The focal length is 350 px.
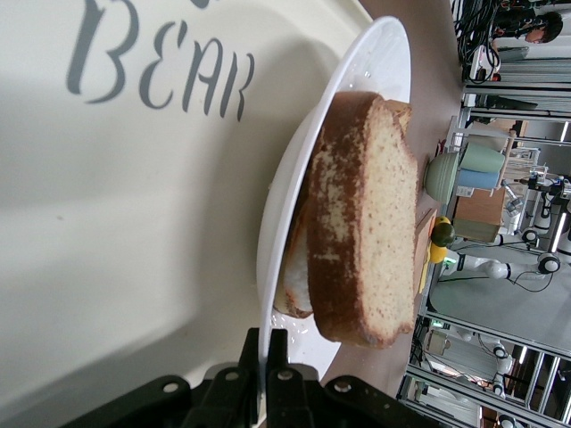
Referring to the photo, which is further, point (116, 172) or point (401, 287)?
point (401, 287)

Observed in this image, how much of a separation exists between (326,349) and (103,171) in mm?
208

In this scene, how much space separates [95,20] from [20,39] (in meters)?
0.021

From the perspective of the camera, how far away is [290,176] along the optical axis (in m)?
0.140

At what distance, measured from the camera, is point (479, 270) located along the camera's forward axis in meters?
2.419

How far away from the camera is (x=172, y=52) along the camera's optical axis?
0.119 metres

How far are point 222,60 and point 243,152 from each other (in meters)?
0.042

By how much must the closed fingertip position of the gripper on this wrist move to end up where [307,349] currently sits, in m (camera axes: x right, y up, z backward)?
(0.023, -0.025, -0.064)

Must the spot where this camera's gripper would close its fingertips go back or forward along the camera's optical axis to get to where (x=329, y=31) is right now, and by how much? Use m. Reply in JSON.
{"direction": "forward", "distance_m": 0.051}

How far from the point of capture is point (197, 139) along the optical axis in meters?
0.138

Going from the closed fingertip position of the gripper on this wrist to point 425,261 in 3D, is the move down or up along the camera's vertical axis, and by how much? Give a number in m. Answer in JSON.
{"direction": "down", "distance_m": 0.064}

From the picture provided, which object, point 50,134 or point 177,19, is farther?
point 177,19

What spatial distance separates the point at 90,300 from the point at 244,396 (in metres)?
0.058

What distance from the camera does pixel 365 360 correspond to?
1.884 feet

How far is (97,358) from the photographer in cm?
11.7

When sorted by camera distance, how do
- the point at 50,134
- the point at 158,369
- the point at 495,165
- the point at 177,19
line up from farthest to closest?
the point at 495,165 > the point at 158,369 > the point at 177,19 > the point at 50,134

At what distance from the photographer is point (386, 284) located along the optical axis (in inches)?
5.78

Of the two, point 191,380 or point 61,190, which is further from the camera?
point 191,380

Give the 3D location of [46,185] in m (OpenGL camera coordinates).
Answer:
(-0.065, 0.009, -0.092)

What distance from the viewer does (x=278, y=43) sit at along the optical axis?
0.565 feet

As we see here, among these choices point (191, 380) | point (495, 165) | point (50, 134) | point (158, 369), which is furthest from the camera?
point (495, 165)

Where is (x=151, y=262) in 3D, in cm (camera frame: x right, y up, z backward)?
(-5.2, -1.7, -13.0)

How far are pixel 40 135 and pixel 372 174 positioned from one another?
104 mm

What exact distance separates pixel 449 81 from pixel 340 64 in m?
0.829

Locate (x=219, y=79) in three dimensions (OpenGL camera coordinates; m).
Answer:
(-0.028, 0.057, -0.142)

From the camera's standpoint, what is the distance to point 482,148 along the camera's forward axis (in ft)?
3.239

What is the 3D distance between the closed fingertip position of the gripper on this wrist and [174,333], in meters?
0.044
